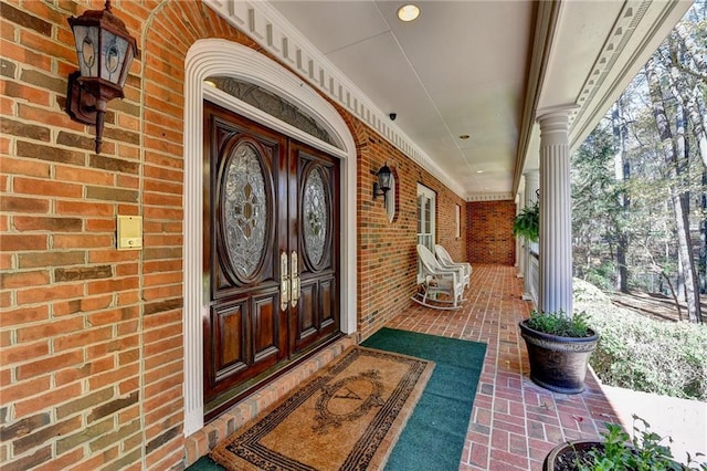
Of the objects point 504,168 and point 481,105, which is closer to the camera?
point 481,105

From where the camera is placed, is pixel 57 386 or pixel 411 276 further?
pixel 411 276

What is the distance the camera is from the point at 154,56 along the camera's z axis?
1.48 m

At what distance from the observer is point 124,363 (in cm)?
135

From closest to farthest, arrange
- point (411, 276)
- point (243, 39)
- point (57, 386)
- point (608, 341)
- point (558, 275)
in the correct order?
point (57, 386)
point (243, 39)
point (558, 275)
point (608, 341)
point (411, 276)

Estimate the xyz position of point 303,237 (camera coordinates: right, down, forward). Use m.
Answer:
(-0.48, 0.02, 2.87)

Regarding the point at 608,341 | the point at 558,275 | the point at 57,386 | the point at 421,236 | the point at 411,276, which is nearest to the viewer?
the point at 57,386

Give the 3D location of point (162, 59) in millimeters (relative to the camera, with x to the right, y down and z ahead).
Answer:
(-970, -897, 1519)

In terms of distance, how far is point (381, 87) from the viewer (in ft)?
10.5

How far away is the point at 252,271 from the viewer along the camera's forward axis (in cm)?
230

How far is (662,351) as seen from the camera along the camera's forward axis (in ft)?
10.9

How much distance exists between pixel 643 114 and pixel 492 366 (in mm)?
8661

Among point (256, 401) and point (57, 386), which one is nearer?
point (57, 386)

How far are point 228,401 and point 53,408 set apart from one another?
1.06 meters

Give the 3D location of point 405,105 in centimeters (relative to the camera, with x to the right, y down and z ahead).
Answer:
(65, -160, 367)

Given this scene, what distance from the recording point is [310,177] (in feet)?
9.80

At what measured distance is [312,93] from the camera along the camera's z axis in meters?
2.75

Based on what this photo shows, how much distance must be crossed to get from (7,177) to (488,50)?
3.07 meters

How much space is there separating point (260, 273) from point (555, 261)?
9.08ft

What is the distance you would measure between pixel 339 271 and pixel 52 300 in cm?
248

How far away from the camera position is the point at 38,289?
111 centimetres

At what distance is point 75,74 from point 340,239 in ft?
8.29

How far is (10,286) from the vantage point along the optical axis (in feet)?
3.43
